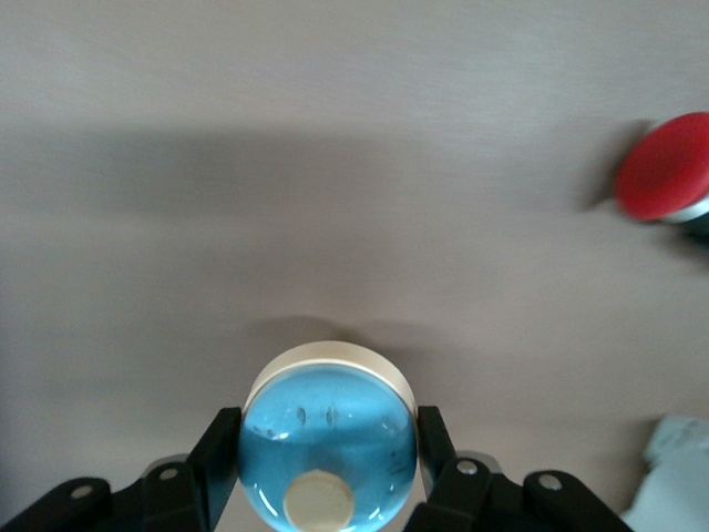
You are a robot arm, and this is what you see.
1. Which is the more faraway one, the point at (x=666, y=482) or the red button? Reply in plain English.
Of the pair the point at (x=666, y=482) and the red button, the one farther out is the point at (x=666, y=482).
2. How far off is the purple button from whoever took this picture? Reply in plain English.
I'd need a view that shows the purple button, and this one doesn't.
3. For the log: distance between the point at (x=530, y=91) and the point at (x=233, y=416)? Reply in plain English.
The straight-line distance between the point at (x=530, y=91) and the point at (x=233, y=416) is 15.7 centimetres.
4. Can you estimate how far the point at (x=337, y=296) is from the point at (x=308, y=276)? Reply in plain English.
The direct distance between the point at (x=308, y=276) and the point at (x=337, y=296) works out to 1.5 centimetres.
